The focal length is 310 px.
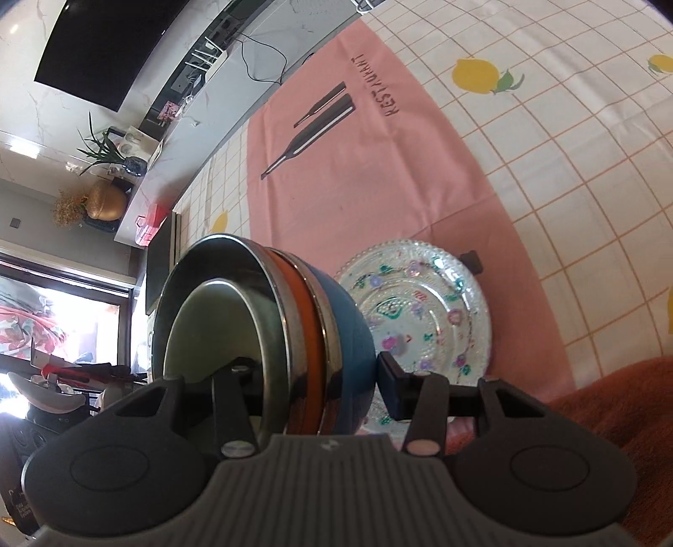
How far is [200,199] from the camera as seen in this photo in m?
0.59

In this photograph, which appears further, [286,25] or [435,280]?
[286,25]

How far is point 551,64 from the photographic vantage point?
0.18 metres

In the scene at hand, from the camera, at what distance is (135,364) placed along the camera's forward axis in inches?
79.53

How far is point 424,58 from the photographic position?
28.3cm

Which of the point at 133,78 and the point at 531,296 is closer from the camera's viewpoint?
the point at 531,296

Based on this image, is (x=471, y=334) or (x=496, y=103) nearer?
(x=471, y=334)

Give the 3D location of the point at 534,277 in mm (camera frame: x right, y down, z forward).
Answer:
(137, -4, 181)

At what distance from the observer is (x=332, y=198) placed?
32.7 centimetres

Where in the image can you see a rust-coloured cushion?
(610, 403)

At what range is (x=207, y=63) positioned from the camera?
1347 mm

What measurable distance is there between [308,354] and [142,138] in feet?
7.16

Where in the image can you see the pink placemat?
(357, 177)

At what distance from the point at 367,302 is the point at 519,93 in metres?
0.23

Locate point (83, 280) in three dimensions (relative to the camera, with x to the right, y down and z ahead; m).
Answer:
(-2.051, -0.019, 2.034)

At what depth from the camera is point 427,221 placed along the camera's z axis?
0.806ft

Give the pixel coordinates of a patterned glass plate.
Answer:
(429, 312)

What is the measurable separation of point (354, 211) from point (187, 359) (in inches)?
8.26

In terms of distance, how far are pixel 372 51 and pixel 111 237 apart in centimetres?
265.9

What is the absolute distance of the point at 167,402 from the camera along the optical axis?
0.234 ft
